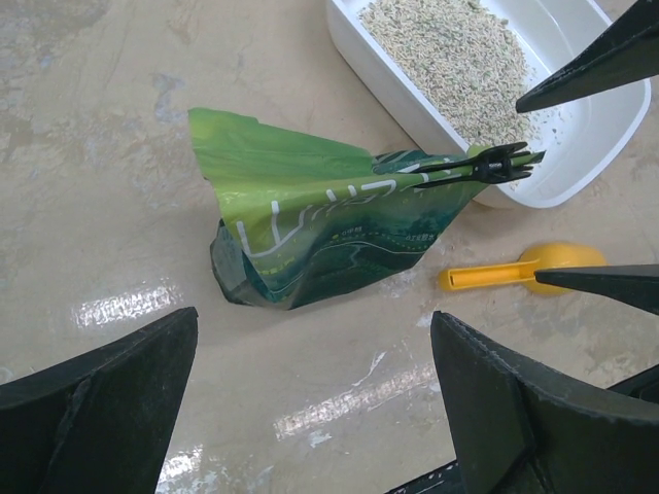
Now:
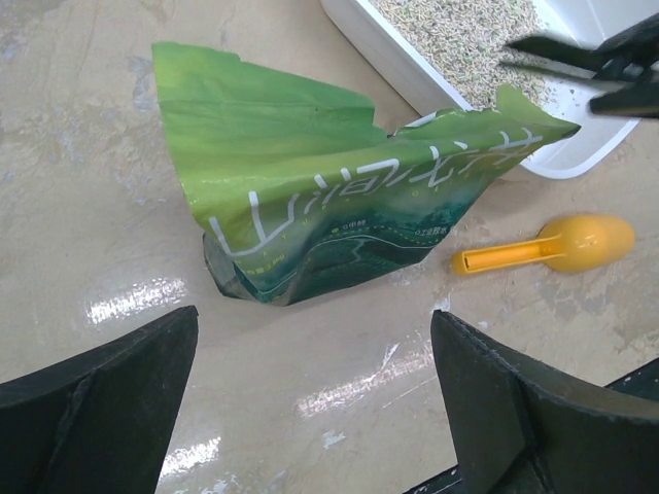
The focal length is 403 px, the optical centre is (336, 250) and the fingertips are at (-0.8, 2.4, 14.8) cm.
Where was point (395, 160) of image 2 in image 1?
[393, 180]
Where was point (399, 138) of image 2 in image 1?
[396, 167]
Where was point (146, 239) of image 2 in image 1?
[157, 240]
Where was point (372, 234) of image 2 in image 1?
[367, 240]
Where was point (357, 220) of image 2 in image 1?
[355, 227]
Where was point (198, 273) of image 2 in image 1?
[203, 275]
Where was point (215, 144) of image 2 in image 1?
[240, 175]
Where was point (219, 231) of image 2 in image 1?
[244, 233]
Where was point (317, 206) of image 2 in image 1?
[322, 214]
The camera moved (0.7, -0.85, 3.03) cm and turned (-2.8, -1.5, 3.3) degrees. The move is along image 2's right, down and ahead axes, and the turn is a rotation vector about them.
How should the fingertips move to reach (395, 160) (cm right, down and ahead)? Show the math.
Same point in image 1: (393, 180)
Lens distortion: small
Corrected for the turn = (393, 180) rotated by (2.8, 1.5, -3.3) degrees = (400, 156)
Shift in x = 400 - 395 = 5 px, too small to triangulate
Depth by eye: about 18.8 cm
Right of the camera = (x - centre x) * depth / focal length = (395 - 336) * 18.8 / 403 = 2.8 cm
Down from the camera = (y - centre y) * depth / focal length = (160 - 250) * 18.8 / 403 = -4.2 cm
Offset = (right, down, depth) - fingertips = (2.8, -4.2, 18.8) - (-0.8, 2.4, 14.8) = (3.6, -6.6, 4.0) cm
If I closed now, would that point be between the fingertips? no
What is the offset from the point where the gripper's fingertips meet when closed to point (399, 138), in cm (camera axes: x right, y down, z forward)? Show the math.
Same point in image 1: (396, 167)
Lens distortion: small
Corrected for the turn = (396, 167) rotated by (2.8, 1.5, -3.3) degrees = (402, 142)
Shift in y = 142 - 138 = 4 px, too small to triangulate
Depth by eye: about 21.1 cm
Right of the camera = (x - centre x) * depth / focal length = (399 - 336) * 21.1 / 403 = 3.3 cm
Down from the camera = (y - centre y) * depth / focal length = (138 - 250) * 21.1 / 403 = -5.9 cm
Offset = (right, down, depth) - fingertips = (3.3, -5.9, 21.1) - (-0.8, 2.4, 14.8) = (4.1, -8.3, 6.3) cm
If I closed now, would that point be between the fingertips? no
